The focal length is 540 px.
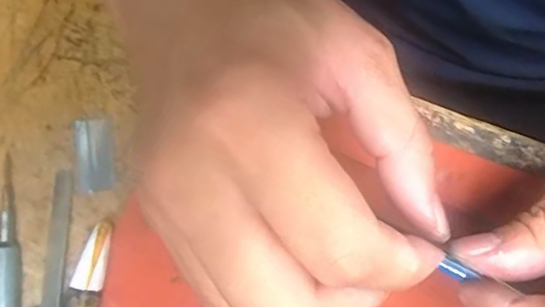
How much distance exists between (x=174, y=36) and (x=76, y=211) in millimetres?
165

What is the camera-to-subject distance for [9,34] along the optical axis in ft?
1.054

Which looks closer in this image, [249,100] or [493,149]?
[249,100]

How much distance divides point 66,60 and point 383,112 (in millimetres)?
205

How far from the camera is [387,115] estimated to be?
6.51 inches

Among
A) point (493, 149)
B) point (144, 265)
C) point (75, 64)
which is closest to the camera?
point (493, 149)

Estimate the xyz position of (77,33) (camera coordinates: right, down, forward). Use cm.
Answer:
(-10.1, -6.4, 31.4)

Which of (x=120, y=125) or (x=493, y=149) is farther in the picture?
(x=120, y=125)

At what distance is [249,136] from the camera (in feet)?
0.432

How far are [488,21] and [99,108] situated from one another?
226 mm

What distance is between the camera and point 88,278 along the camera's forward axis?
10.55 inches

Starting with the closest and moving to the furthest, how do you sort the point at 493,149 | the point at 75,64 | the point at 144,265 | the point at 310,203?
the point at 310,203
the point at 493,149
the point at 144,265
the point at 75,64

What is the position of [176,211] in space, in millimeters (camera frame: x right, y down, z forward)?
(-24, 15, 148)

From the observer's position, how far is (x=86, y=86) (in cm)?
30.7

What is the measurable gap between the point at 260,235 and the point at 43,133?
0.199m

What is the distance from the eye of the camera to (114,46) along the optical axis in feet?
1.014

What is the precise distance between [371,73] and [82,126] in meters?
0.187

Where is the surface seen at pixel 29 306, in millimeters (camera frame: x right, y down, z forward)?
(-115, 74, 288)

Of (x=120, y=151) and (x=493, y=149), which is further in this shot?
(x=120, y=151)

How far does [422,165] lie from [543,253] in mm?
48

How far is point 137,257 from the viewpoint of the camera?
0.280m

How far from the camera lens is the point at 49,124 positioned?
12.14 inches

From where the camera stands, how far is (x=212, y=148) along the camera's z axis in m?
0.136
